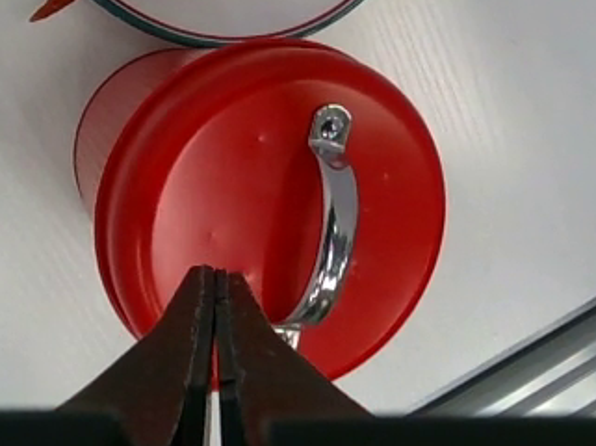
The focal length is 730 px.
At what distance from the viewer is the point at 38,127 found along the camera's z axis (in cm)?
32.8

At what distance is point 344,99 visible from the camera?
0.667 feet

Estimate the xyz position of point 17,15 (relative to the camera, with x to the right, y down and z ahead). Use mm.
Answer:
(-127, -94, 313)

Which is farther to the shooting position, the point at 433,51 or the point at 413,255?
the point at 433,51

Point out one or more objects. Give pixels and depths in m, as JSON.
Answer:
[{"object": "shiny metal handle", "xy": [335, 225], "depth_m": 0.194}]

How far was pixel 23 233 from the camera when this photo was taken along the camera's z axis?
13.27 inches

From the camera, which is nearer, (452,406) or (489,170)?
(489,170)

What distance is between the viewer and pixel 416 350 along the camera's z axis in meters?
0.431

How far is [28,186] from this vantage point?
1.092 feet

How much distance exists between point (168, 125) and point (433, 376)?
29.6 centimetres

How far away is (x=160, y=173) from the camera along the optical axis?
0.190 meters

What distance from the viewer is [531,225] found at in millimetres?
439

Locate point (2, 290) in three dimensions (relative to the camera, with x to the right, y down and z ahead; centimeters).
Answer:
(-14.3, 3.3, 34.0)

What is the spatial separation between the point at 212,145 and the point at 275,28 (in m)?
0.164

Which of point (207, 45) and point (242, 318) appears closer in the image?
point (242, 318)

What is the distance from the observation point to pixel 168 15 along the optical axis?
321mm

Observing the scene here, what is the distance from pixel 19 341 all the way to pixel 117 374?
28.7 cm

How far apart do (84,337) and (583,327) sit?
30.6cm
